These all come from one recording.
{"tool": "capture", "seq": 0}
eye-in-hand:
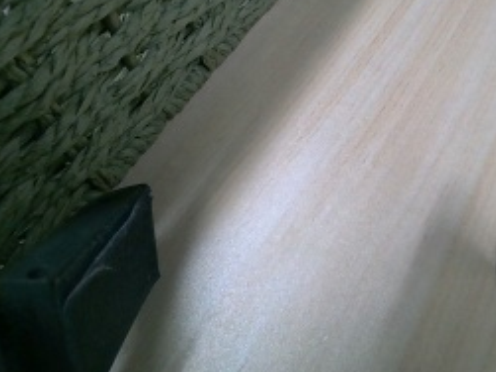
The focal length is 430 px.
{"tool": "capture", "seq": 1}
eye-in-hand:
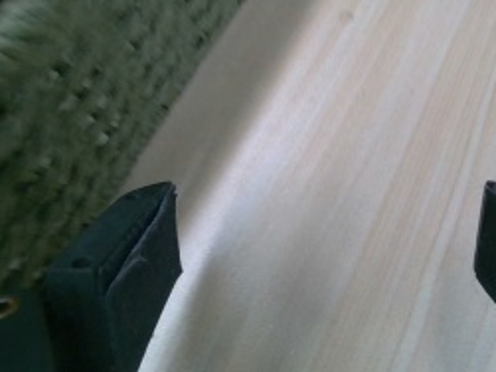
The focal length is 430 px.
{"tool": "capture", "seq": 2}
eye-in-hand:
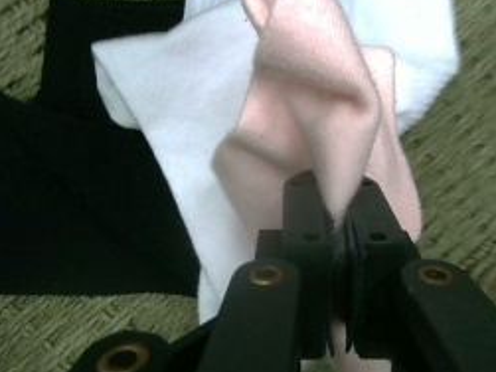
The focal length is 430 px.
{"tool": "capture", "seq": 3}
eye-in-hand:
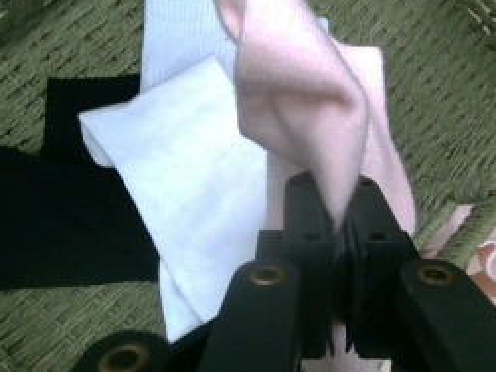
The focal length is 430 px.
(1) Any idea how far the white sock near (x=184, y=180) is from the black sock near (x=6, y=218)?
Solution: The actual distance between the white sock near (x=184, y=180) and the black sock near (x=6, y=218) is close to 9.7 cm.
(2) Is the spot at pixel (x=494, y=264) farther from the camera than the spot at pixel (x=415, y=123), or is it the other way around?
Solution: As for the spot at pixel (x=494, y=264) and the spot at pixel (x=415, y=123), the farther away is the spot at pixel (x=415, y=123).
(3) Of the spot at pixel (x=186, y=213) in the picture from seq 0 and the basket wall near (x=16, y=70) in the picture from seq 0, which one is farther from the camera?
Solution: Between the basket wall near (x=16, y=70) in the picture from seq 0 and the spot at pixel (x=186, y=213) in the picture from seq 0, the greater distance from the camera belongs to the spot at pixel (x=186, y=213) in the picture from seq 0.
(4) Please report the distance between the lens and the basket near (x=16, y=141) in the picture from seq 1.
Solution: The camera sees the basket near (x=16, y=141) in the picture from seq 1 at a depth of 9.0 cm.
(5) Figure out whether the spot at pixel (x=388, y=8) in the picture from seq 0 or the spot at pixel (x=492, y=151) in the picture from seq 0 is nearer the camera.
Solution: For the spot at pixel (x=492, y=151) in the picture from seq 0 versus the spot at pixel (x=388, y=8) in the picture from seq 0, closer to the camera is the spot at pixel (x=492, y=151) in the picture from seq 0.
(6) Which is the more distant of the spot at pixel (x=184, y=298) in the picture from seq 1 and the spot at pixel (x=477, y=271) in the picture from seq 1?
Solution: As for the spot at pixel (x=184, y=298) in the picture from seq 1 and the spot at pixel (x=477, y=271) in the picture from seq 1, the farther away is the spot at pixel (x=184, y=298) in the picture from seq 1.
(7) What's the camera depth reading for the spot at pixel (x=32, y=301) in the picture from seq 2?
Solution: The spot at pixel (x=32, y=301) in the picture from seq 2 is at a depth of 17.8 cm.
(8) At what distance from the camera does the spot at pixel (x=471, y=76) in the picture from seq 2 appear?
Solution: Relative to the camera, the spot at pixel (x=471, y=76) in the picture from seq 2 sits at a depth of 20.1 cm.
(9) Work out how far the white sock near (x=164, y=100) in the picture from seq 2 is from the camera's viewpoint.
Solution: The z-distance from the camera to the white sock near (x=164, y=100) in the picture from seq 2 is 16.3 cm.
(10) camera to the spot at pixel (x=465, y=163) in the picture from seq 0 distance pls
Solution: The camera sees the spot at pixel (x=465, y=163) in the picture from seq 0 at a depth of 11.0 cm.
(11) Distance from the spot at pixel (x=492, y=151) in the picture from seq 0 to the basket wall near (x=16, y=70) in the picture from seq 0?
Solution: The estimated distance from the spot at pixel (x=492, y=151) in the picture from seq 0 to the basket wall near (x=16, y=70) in the picture from seq 0 is 11.3 cm.
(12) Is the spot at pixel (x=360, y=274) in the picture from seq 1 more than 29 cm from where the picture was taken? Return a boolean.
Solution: false
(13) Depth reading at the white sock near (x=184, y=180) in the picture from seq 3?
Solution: The distance between the camera and the white sock near (x=184, y=180) in the picture from seq 3 comes out to 24.3 cm.
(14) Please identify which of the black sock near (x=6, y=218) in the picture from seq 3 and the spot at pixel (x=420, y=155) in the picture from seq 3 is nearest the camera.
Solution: Between the black sock near (x=6, y=218) in the picture from seq 3 and the spot at pixel (x=420, y=155) in the picture from seq 3, the one that comes first in depth is the black sock near (x=6, y=218) in the picture from seq 3.
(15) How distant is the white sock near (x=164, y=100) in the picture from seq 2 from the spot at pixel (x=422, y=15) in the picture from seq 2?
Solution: The spot at pixel (x=422, y=15) in the picture from seq 2 and the white sock near (x=164, y=100) in the picture from seq 2 are 12.5 cm apart.
